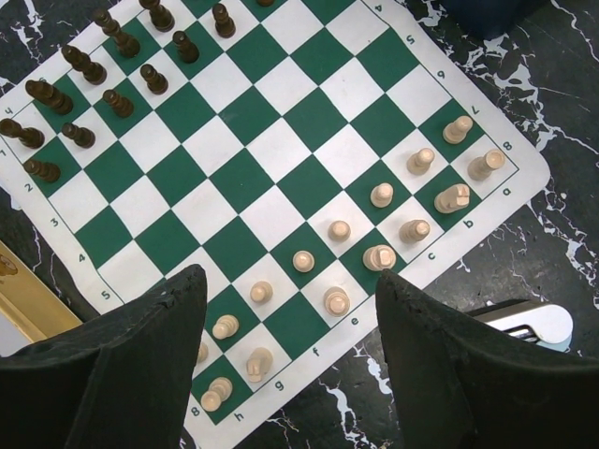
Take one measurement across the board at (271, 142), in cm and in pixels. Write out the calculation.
Actual size ≈ 33.4 cm
Endpoints: (86, 297), (415, 24)
Size in pixels = √((415 - 86)² + (297 - 24)²) = 428 px
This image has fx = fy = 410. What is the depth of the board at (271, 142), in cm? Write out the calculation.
Distance from the camera = focal length × actual size / size in pixels = 410 × 33.4 / 428 = 32.0 cm
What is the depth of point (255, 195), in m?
0.311
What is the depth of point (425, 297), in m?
0.112
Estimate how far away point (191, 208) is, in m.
0.313
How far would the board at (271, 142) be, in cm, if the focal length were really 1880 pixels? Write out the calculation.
Distance from the camera = focal length × actual size / size in pixels = 1880 × 33.4 / 428 = 146.7 cm
